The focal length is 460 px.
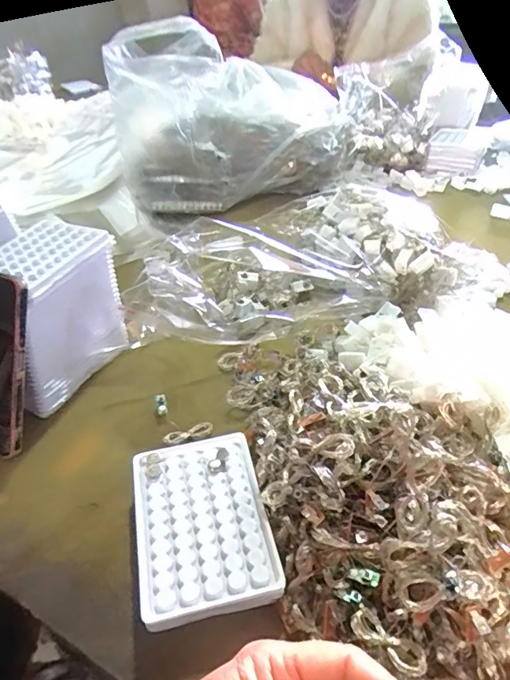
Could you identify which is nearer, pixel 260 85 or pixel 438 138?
pixel 260 85

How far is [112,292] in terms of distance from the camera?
49.4 cm

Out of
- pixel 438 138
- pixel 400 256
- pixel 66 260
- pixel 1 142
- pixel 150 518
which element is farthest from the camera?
pixel 1 142

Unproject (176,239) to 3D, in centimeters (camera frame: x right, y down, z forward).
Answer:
(-7.2, -9.2, 42.0)

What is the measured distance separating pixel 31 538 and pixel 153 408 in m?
0.151

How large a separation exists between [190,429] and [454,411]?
231 mm

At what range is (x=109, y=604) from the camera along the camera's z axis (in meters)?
0.320

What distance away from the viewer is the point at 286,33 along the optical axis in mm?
1348

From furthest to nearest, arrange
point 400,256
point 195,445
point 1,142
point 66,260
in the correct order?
point 1,142
point 400,256
point 66,260
point 195,445

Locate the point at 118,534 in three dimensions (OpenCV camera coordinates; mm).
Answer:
(-107, 152, 360)

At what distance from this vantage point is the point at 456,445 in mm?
367

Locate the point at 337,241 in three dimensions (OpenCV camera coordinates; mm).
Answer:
(102, -123, 568)

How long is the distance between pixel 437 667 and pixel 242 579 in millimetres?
131

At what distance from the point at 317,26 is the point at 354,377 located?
1262mm

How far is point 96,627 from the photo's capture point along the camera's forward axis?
0.311m

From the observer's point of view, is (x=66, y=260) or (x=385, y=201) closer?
(x=66, y=260)

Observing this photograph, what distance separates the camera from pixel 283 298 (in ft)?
1.820

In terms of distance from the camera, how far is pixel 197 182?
75.3 centimetres

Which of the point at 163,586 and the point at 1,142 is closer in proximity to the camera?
the point at 163,586

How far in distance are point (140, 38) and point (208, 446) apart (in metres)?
0.606

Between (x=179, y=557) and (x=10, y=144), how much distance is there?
40.60 inches

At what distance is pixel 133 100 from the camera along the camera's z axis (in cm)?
72.1

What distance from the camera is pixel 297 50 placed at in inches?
51.89
